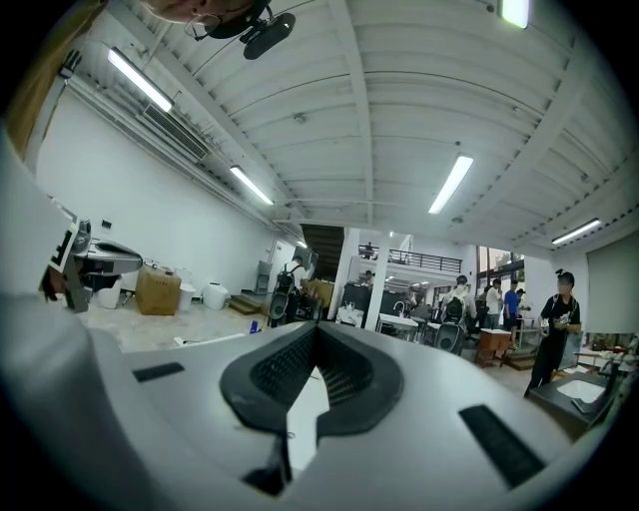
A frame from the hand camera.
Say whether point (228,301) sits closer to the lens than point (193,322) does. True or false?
false
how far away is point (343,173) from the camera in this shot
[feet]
Its depth is about 6.9 feet.
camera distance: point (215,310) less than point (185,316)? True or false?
false
